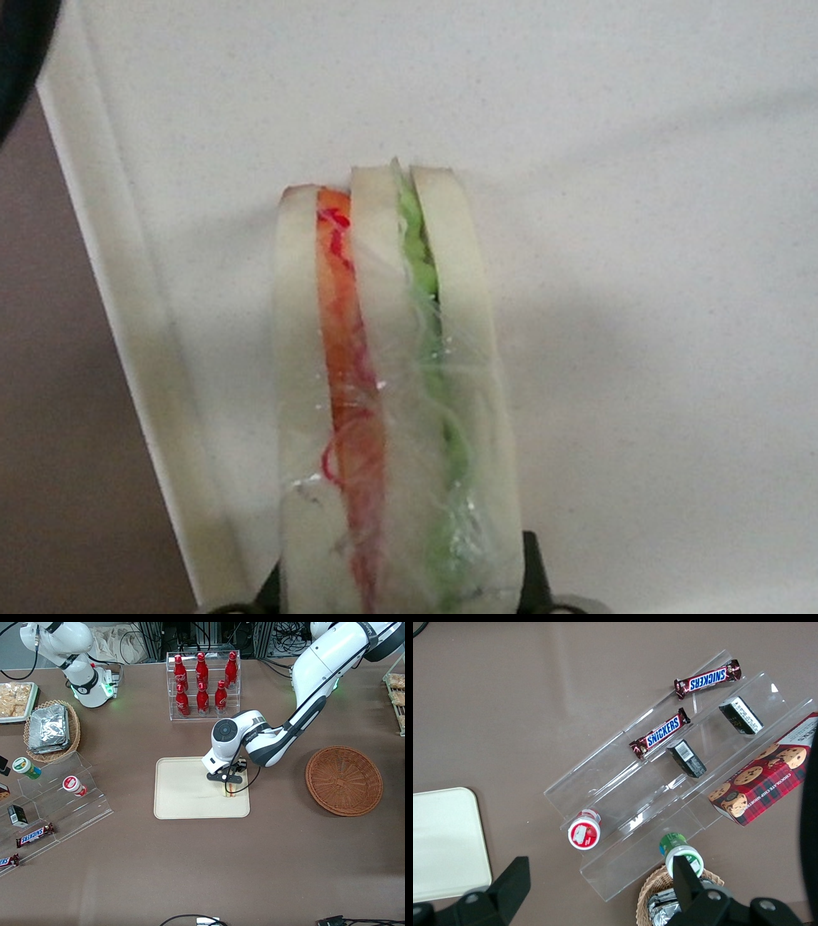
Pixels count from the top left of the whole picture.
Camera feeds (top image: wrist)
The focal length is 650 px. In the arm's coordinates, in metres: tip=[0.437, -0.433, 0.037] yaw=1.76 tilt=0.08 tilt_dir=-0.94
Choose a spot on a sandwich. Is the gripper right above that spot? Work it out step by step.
Sandwich: pixel (387, 427)
Spot straight below the gripper: (418, 561)
Error right in the picture ~ -0.002 m
Error up in the picture ~ 0.045 m
Picture right, in the arm's axes = (cos(yaw), sin(yaw)) = (cos(1.76), sin(1.76)) = (-0.188, 0.982)
Picture up, in the arm's axes = (-sin(yaw), cos(yaw)) = (-0.982, -0.188)
Move = error right * picture right + error up * picture up = -0.002 * (-0.188, 0.982) + 0.045 * (-0.982, -0.188) = (-0.044, -0.010) m
Goal = tip + move = (0.437, -0.433) + (-0.044, -0.010) = (0.393, -0.443) m
Distance to move = sqrt((-0.044)**2 + (-0.010)**2) = 0.045 m
Lined up (within 0.02 m)? 0.045 >= 0.02, so no
